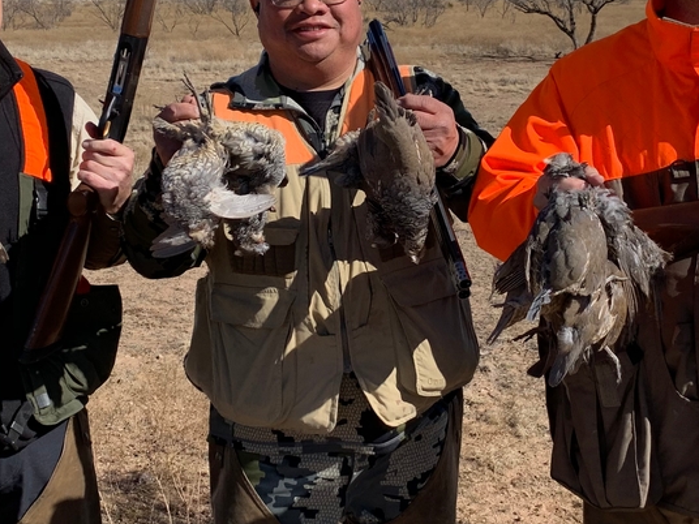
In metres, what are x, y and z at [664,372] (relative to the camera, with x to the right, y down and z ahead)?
(0.83, 0.29, 2.61)

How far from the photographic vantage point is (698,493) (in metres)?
2.59

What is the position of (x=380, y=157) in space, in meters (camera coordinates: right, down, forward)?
(0.08, -0.28, 2.62)

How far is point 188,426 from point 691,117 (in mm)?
4308

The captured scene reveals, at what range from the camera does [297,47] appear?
2.93 meters

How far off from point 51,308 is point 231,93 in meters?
0.85

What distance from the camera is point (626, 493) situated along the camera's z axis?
2.63m

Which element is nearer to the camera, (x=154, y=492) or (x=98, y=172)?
(x=98, y=172)

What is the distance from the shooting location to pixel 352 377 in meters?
2.97

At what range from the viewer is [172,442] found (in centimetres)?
606

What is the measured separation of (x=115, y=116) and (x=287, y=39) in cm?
67

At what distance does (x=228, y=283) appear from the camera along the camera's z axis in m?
2.96

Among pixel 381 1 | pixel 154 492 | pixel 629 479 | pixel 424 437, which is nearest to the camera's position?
pixel 629 479

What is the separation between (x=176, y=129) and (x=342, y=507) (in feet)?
4.14

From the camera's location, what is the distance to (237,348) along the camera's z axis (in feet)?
9.69

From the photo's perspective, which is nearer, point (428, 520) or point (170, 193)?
point (170, 193)

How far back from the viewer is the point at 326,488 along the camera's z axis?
9.96ft

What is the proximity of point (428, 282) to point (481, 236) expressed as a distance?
342 millimetres

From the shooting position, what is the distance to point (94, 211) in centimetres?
304

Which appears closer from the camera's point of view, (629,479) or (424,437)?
(629,479)

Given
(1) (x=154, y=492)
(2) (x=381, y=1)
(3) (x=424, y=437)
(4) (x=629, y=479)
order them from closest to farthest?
1. (4) (x=629, y=479)
2. (3) (x=424, y=437)
3. (1) (x=154, y=492)
4. (2) (x=381, y=1)

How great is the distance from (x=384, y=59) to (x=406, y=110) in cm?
23

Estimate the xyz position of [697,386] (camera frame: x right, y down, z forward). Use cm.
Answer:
(90, 32, 258)
